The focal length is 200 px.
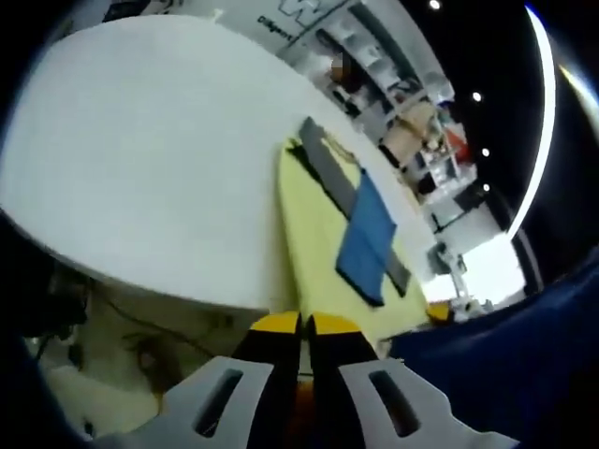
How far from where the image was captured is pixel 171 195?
117 mm

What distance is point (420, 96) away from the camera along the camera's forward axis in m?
1.888

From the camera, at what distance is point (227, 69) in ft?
0.933

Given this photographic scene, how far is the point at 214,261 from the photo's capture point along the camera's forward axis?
12.1 cm

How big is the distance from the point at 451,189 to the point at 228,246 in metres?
5.486

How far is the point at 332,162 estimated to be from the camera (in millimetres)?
345

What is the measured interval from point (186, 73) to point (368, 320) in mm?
400

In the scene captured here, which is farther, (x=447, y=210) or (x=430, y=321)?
(x=447, y=210)

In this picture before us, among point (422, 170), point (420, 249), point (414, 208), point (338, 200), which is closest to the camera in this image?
point (338, 200)

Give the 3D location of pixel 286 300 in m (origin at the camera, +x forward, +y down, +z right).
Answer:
(0.147, 0.059, -0.014)

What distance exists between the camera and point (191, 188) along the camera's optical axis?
132 millimetres

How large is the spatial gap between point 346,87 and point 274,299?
1670mm

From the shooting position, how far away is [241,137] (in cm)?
20.8

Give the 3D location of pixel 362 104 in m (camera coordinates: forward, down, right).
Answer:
(2.237, -1.612, 0.779)

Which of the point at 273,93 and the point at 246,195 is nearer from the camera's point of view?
the point at 246,195

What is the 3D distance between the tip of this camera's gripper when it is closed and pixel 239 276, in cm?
4.5

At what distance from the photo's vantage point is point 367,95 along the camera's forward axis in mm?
2453

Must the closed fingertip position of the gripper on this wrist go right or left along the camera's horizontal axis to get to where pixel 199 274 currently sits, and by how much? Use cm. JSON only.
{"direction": "left", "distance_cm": 6.3}

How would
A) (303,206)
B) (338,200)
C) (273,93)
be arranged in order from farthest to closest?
(273,93)
(338,200)
(303,206)

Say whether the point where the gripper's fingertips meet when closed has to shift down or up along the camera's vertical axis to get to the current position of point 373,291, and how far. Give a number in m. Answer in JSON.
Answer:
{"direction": "down", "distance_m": 0.027}

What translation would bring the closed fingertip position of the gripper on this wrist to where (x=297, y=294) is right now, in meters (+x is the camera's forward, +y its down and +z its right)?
(0.033, 0.007, -0.004)

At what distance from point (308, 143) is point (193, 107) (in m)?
0.188

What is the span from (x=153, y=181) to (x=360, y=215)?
11.04 inches

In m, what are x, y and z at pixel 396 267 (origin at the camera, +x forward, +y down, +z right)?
(0.329, 0.077, 0.167)

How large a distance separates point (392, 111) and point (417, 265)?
7.992 feet

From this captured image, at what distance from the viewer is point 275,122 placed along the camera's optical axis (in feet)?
0.965
